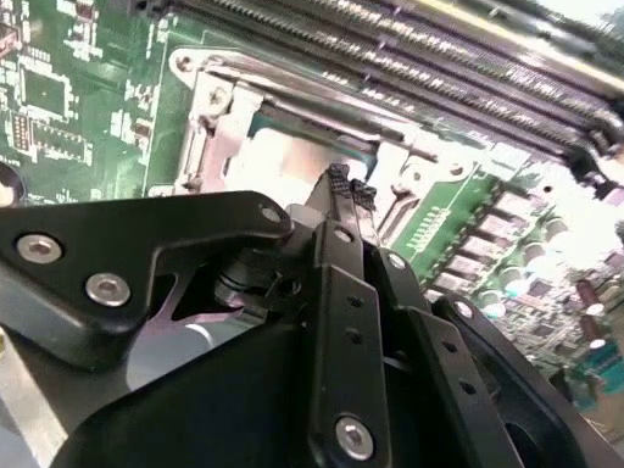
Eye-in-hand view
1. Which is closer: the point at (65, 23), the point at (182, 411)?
point at (182, 411)
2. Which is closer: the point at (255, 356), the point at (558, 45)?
point at (255, 356)
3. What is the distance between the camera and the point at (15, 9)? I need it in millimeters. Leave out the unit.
145
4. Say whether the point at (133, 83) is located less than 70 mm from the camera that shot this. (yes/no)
no
